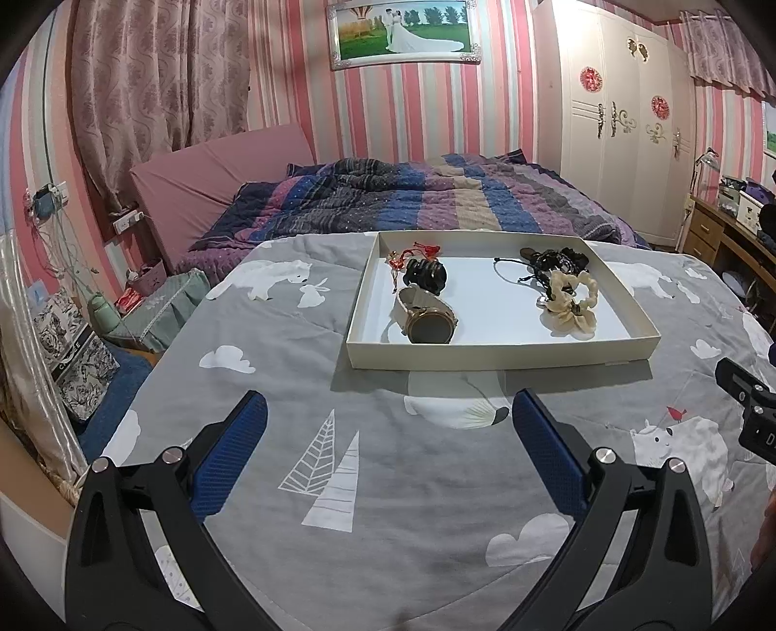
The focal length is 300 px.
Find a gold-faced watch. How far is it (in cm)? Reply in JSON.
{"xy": [427, 321], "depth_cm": 26.6}
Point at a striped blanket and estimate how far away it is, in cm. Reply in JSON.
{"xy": [454, 191], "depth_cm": 147.6}
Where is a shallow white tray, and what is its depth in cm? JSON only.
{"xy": [499, 334], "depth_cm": 29.5}
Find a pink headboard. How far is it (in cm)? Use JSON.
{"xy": [187, 187], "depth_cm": 122.3}
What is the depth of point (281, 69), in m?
2.022
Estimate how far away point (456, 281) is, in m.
0.377
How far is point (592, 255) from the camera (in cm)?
36.7
